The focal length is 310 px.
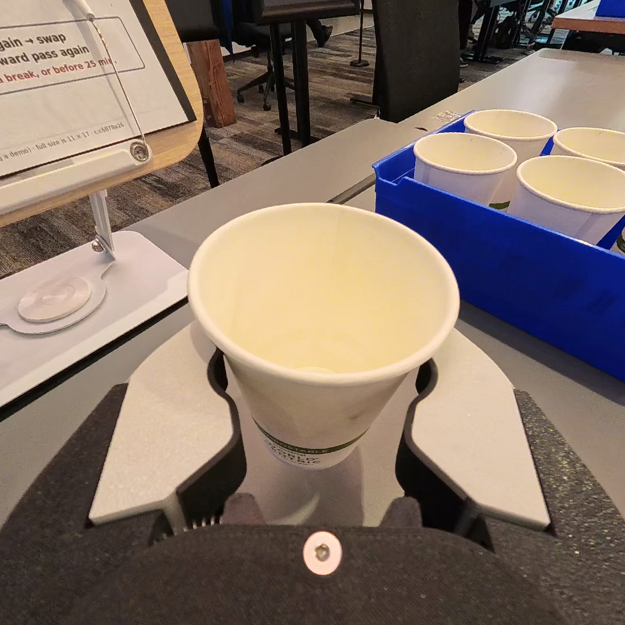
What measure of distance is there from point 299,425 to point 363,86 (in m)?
4.251

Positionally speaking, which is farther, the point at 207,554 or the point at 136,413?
the point at 136,413

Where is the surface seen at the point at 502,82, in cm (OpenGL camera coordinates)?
(58.1, 69.4, -98.2)

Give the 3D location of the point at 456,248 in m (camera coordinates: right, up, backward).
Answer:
(0.131, 0.056, -0.282)

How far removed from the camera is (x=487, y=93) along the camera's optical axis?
0.913 m

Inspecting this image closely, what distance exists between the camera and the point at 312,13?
689 mm

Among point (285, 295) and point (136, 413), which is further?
point (285, 295)

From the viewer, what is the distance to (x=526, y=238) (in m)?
0.233

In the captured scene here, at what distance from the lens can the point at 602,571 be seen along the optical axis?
0.152ft

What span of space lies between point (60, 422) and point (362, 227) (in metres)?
0.264

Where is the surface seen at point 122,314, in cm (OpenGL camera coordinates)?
(-18.2, -0.4, -31.3)

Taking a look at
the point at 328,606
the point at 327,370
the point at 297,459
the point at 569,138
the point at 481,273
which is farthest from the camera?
the point at 569,138

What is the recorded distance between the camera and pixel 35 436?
234 mm

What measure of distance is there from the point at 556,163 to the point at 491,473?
315 millimetres

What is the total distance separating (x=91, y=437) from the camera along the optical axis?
7.2cm

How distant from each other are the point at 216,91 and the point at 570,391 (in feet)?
10.110

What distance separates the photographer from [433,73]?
1081 millimetres

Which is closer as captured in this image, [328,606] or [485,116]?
[328,606]

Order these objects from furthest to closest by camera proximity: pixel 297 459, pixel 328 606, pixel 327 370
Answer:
pixel 327 370, pixel 297 459, pixel 328 606

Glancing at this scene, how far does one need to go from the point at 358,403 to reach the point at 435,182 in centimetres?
25.5

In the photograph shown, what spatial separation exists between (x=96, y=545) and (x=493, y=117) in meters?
0.459

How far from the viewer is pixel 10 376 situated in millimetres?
266

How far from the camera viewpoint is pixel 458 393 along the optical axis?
83 mm
